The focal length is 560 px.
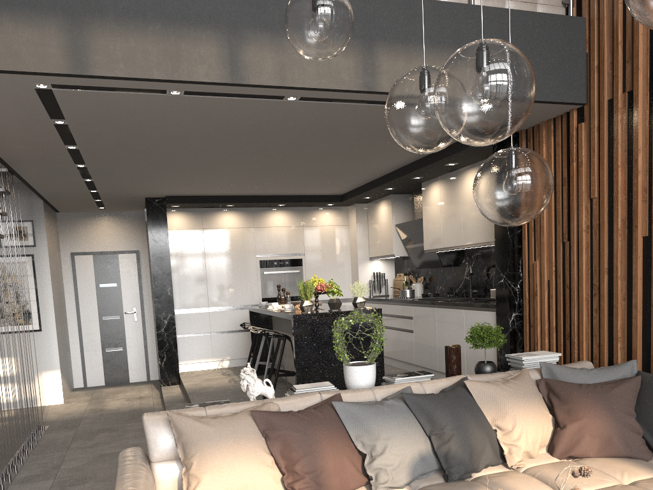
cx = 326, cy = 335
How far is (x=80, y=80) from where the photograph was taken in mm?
3122

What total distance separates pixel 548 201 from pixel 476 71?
1.92ft

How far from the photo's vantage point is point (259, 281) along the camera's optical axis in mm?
8223

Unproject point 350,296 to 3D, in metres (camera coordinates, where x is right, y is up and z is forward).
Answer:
(0.37, 0.61, 8.69)

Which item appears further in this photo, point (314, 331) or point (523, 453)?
point (314, 331)

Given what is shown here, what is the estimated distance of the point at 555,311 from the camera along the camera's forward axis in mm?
4620

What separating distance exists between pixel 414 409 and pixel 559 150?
265cm

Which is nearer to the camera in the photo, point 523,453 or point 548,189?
point 548,189

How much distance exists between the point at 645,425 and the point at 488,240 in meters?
2.79

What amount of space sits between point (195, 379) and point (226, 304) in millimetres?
1308

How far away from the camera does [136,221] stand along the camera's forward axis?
8.63 meters

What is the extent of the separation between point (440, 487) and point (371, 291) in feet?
18.9

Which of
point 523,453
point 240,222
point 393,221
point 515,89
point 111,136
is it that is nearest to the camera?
point 515,89

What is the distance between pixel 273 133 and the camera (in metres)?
4.46

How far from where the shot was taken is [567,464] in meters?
3.05

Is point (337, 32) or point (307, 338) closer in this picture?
point (337, 32)

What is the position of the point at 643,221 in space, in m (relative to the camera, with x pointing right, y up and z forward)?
(2.12, 0.77, 3.74)

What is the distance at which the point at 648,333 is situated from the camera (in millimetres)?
3778

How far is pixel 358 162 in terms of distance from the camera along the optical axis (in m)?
5.79

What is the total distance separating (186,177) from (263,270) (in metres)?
2.34

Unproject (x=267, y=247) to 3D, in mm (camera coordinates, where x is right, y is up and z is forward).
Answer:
(-869, 1305, 8219)

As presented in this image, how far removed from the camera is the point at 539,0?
13.1ft

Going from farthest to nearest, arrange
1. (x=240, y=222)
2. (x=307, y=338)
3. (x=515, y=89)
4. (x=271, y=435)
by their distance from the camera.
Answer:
1. (x=240, y=222)
2. (x=307, y=338)
3. (x=271, y=435)
4. (x=515, y=89)
